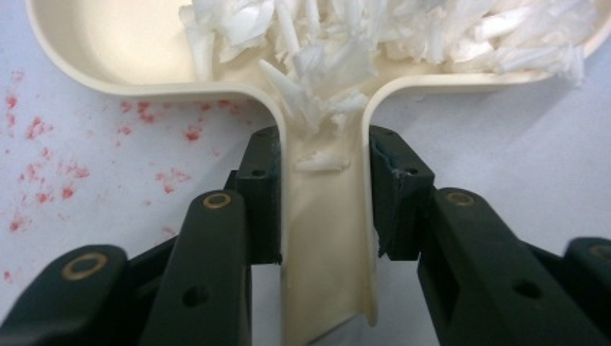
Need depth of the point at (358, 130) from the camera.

9.4cm

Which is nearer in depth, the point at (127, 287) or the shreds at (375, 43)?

The point at (127, 287)

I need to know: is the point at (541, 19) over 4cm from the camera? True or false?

True

